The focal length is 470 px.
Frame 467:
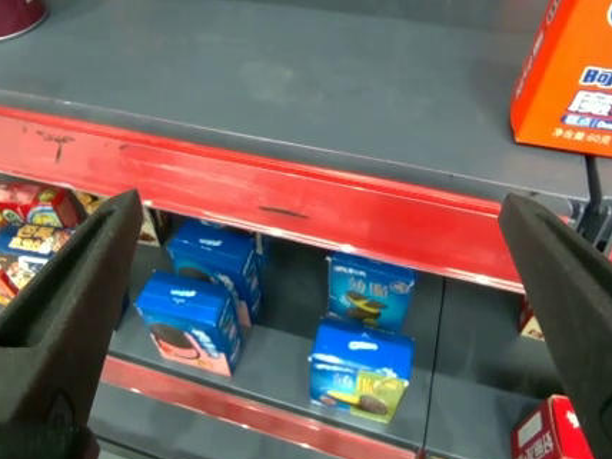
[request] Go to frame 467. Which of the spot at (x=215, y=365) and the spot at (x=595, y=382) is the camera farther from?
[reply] spot at (x=215, y=365)
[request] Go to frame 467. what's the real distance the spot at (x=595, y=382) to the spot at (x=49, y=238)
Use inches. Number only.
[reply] 22.6
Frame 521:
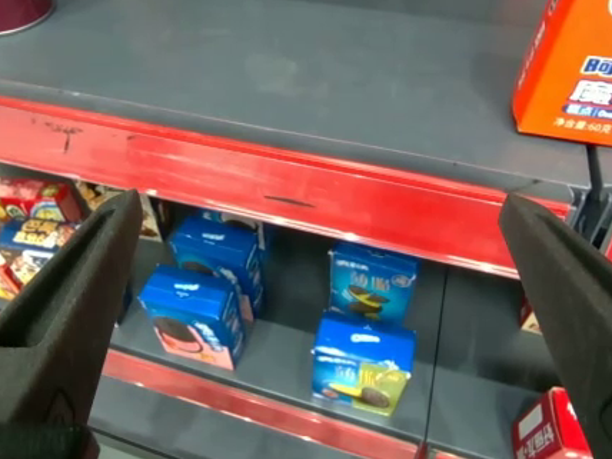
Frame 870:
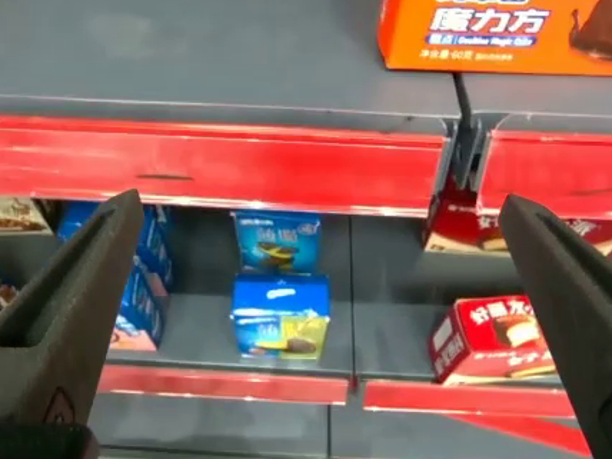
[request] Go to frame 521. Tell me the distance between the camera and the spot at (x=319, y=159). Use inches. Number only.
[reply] 9.0
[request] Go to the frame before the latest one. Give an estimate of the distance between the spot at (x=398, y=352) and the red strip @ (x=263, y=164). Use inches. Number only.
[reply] 12.1
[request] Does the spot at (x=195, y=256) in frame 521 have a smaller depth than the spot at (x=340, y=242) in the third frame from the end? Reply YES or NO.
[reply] NO
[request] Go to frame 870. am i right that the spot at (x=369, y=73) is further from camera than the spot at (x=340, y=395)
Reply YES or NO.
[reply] NO
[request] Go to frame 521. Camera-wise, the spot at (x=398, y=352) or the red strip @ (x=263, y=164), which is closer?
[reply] red strip @ (x=263, y=164)
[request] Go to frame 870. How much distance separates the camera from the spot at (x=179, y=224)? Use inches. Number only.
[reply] 26.5
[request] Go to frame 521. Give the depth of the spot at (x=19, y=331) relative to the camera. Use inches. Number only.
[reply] 3.1
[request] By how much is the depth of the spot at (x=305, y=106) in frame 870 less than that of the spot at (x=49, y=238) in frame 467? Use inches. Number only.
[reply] 12.8
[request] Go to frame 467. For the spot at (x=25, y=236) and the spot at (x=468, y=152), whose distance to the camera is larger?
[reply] spot at (x=25, y=236)
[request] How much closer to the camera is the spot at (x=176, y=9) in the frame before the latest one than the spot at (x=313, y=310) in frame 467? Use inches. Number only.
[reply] 12.8
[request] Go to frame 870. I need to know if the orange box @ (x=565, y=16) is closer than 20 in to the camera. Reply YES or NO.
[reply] YES
